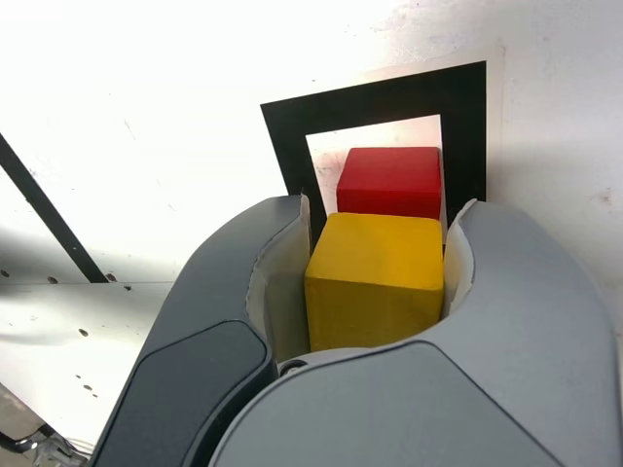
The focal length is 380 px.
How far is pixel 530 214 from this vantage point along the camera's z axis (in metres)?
0.178

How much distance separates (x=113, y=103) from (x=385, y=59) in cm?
14.0

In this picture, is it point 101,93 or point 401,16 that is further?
point 101,93

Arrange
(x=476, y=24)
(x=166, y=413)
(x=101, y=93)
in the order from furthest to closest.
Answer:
(x=101, y=93) > (x=476, y=24) > (x=166, y=413)

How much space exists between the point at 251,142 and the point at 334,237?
0.284 ft

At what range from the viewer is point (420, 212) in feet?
0.477

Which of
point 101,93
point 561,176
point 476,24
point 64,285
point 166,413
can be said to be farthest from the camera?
point 64,285

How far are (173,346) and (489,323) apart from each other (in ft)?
0.188

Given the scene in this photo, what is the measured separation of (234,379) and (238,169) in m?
0.152

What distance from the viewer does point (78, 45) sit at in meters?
0.182

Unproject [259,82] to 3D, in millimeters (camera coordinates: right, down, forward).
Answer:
(-22, -69, 172)

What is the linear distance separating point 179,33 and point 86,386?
416 mm

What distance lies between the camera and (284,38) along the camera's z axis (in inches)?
6.22

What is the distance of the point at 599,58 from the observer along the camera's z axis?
136 mm

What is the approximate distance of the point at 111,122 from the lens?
204 millimetres

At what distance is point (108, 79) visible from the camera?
0.189m

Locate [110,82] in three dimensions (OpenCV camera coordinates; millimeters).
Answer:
(-100, -77, 190)

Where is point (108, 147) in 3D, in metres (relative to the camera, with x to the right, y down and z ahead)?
(-0.114, -0.049, 0.214)

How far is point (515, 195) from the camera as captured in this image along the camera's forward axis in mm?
174

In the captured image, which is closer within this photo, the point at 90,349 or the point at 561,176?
the point at 561,176

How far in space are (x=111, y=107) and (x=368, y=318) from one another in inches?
6.84

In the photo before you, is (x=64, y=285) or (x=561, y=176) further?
(x=64, y=285)

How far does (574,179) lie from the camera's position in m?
0.163
